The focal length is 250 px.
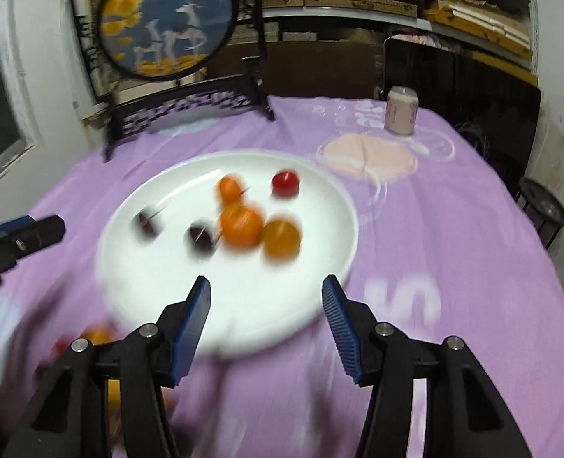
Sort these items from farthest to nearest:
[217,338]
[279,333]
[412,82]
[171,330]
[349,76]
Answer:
[349,76]
[412,82]
[217,338]
[279,333]
[171,330]

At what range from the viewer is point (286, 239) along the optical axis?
0.213m

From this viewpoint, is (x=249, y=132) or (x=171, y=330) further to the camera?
(x=249, y=132)

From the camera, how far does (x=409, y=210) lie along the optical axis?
0.276m

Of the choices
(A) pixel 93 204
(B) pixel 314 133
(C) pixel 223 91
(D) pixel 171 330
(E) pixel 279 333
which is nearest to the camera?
(D) pixel 171 330

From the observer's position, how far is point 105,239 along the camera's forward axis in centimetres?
21.3

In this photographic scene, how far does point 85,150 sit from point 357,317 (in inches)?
63.17

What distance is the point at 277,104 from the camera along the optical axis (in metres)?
0.577

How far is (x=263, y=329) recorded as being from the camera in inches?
6.14

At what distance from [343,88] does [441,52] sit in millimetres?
520

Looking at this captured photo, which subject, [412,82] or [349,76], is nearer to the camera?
[412,82]

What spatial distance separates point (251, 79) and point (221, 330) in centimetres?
52.3

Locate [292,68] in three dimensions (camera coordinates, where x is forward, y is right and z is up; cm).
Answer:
(99.2, 5.8, 73.0)

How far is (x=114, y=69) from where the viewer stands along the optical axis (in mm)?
363

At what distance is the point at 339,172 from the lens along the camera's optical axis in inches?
13.40

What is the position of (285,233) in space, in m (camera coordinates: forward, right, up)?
(0.213, 0.003, -0.004)

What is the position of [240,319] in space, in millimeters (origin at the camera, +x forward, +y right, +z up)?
(188, -32, -71)

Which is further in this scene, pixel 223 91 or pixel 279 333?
pixel 223 91

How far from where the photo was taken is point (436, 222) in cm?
25.8

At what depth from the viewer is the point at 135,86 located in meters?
1.075

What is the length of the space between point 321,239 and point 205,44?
1.534 feet

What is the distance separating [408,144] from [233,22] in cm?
42.9

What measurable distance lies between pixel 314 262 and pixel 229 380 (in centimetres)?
12.3
